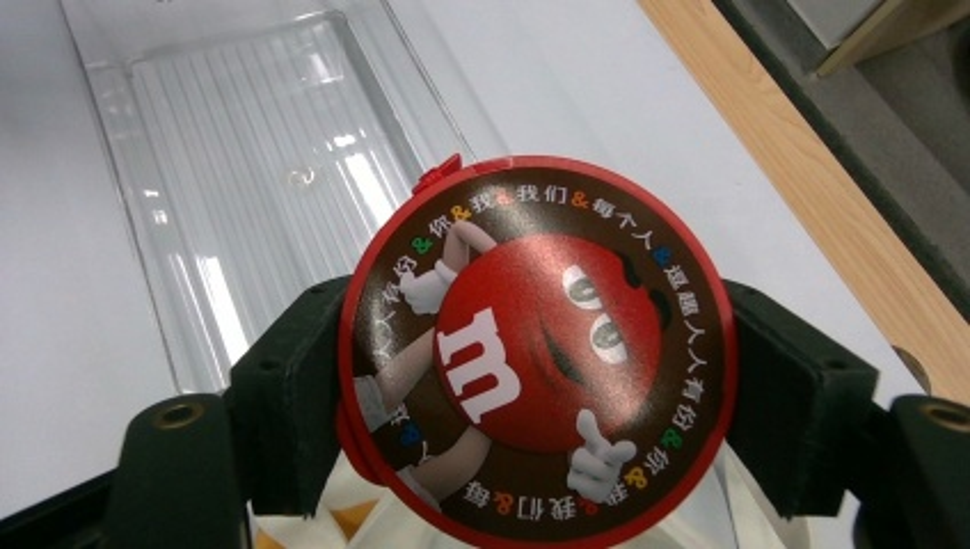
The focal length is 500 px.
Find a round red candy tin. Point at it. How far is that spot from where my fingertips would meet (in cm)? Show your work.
Where the fingertips would meet: pixel (523, 302), depth ≈ 11.2 cm
Round red candy tin: pixel (541, 360), depth ≈ 8.0 cm
Forward = object depth - fingertip depth = 8.0 - 11.2 = -3.2 cm
Right of the fingertips ≈ 0.0 cm
Down from the fingertips ≈ 0.7 cm
Total distance = √(forward² + right² + down²) = √((-3.2)² + 0.0² + 0.7²) = 3.3 cm
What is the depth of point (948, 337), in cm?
36.4
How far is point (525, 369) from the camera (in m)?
0.080
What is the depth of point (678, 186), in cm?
35.3
